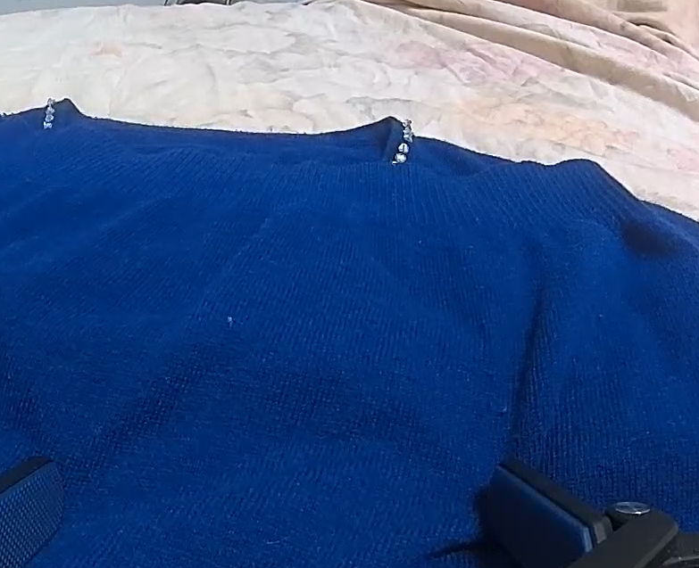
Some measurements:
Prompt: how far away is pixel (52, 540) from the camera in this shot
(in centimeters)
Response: 12 cm from the camera.

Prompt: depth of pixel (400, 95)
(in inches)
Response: It's 16 in away.

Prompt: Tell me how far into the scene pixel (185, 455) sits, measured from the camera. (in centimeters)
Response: Looks like 14 cm.

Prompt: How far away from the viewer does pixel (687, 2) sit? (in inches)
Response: Roughly 23 in from the viewpoint.

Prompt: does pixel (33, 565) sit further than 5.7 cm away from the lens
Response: yes

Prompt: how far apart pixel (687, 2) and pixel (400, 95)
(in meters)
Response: About 0.42 m.

